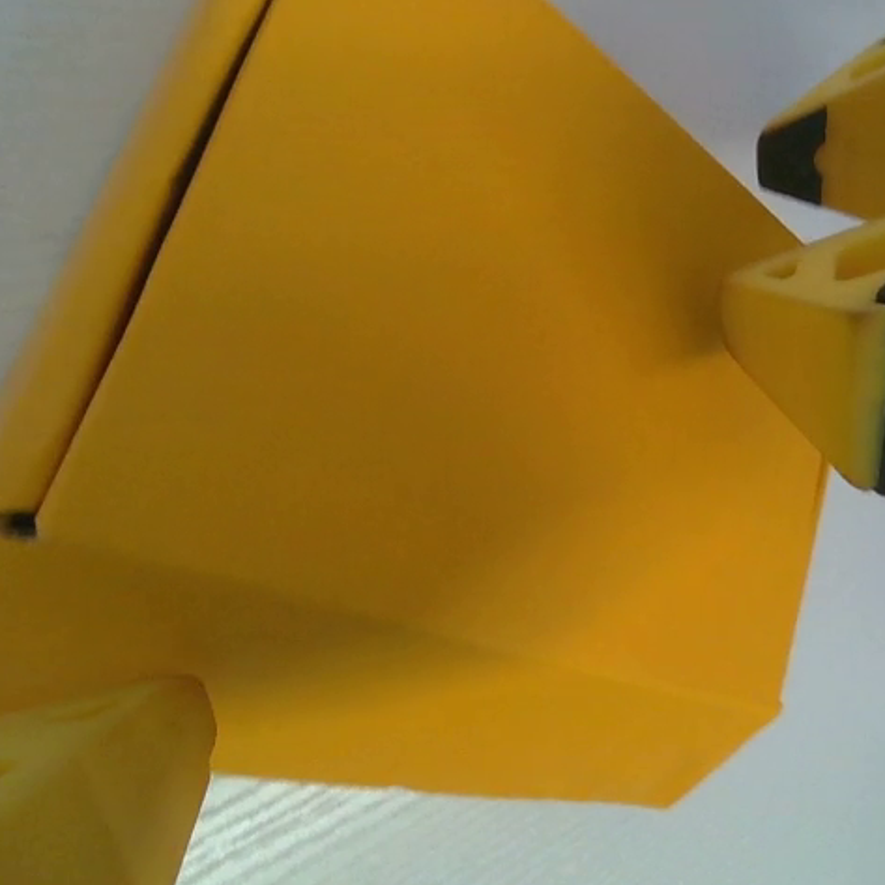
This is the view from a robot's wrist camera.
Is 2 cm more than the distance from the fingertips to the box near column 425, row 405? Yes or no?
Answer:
No.
